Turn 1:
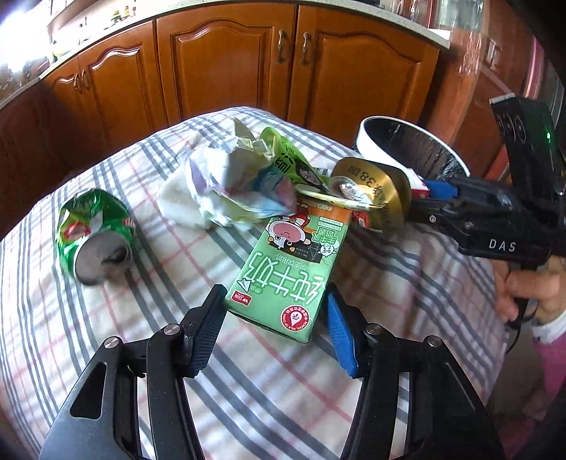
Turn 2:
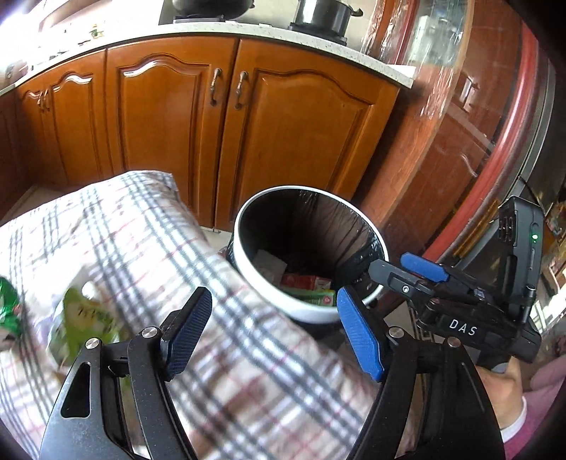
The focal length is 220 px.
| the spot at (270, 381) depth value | 151 millimeters |
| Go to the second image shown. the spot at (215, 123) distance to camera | 558 millimeters |
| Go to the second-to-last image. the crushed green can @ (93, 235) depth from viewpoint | 108 millimeters |
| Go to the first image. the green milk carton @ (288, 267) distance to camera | 111 millimeters |
